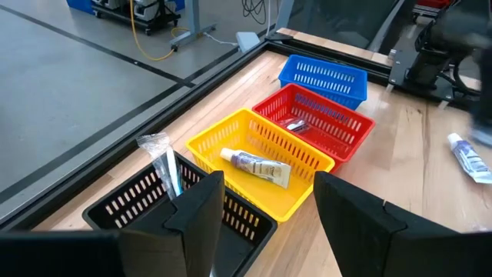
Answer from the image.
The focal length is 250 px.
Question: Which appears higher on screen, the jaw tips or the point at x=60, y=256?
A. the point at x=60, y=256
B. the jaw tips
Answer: B

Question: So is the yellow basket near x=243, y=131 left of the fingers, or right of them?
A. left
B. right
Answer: A

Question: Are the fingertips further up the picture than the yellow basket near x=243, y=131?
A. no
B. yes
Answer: A

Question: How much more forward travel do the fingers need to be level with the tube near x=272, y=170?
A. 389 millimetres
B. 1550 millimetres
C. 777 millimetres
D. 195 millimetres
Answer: D

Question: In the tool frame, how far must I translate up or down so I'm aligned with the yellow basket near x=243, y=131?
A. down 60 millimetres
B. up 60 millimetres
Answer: A

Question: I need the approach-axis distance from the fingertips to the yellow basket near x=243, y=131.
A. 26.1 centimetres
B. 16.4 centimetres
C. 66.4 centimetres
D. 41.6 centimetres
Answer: A

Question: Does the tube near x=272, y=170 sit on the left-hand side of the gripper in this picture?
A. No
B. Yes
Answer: A

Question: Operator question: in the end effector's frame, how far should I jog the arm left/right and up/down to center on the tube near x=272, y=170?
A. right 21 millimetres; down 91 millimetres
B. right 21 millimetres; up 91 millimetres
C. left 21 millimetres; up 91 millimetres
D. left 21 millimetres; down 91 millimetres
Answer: A

